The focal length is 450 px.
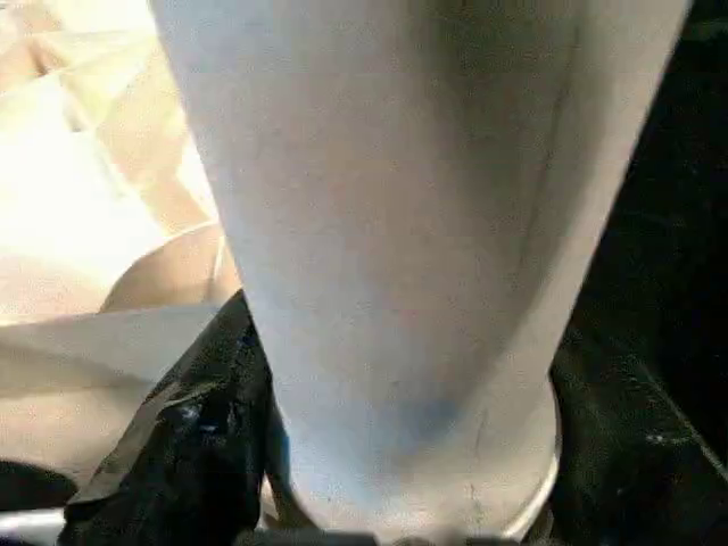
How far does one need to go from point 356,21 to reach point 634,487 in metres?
0.070

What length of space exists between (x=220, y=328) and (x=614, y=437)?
0.067m

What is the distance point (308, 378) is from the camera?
0.063 meters

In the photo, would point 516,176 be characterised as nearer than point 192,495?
Yes

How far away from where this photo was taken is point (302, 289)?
53mm

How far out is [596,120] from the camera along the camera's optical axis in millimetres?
42

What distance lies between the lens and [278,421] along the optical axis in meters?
0.078

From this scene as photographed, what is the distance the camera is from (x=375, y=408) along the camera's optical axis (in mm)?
63

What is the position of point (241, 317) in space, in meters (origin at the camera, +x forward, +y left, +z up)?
(0.085, 0.023, -0.008)

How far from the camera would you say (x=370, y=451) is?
0.227ft

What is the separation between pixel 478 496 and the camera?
0.074 m

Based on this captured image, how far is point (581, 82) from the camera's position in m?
0.038

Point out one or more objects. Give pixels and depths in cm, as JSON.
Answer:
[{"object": "tube", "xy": [397, 228], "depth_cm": 4.5}]

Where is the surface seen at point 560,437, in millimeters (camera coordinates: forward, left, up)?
(76, -33, -27)

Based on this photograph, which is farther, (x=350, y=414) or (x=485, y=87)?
(x=350, y=414)

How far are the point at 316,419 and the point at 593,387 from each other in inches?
1.73
